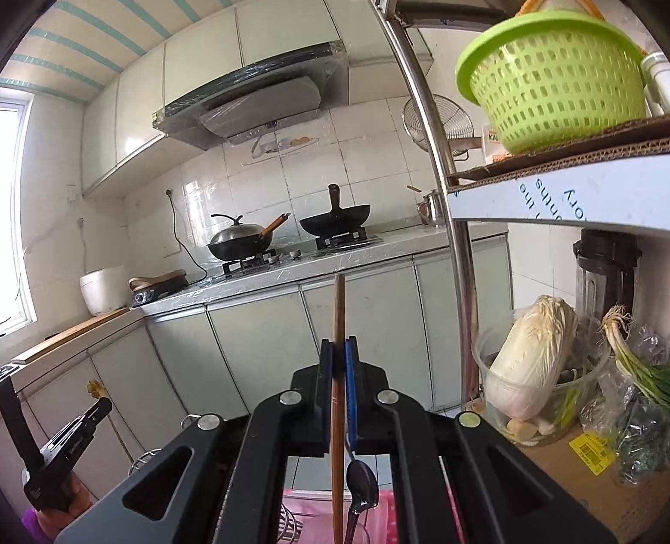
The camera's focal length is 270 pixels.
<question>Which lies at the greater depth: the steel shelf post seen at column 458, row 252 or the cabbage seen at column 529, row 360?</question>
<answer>The steel shelf post.</answer>
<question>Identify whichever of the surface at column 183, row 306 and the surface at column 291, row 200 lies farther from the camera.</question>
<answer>The surface at column 291, row 200.</answer>
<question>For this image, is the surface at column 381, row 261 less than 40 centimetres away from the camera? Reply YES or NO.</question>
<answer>NO.</answer>
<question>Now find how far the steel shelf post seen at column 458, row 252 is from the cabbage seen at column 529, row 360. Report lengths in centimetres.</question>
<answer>About 20 centimetres.</answer>
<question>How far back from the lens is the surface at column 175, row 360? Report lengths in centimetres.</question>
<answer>About 99 centimetres.</answer>
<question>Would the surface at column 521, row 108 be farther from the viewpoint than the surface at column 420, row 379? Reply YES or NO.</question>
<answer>NO.</answer>
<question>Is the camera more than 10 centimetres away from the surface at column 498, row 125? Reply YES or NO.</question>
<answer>YES.</answer>
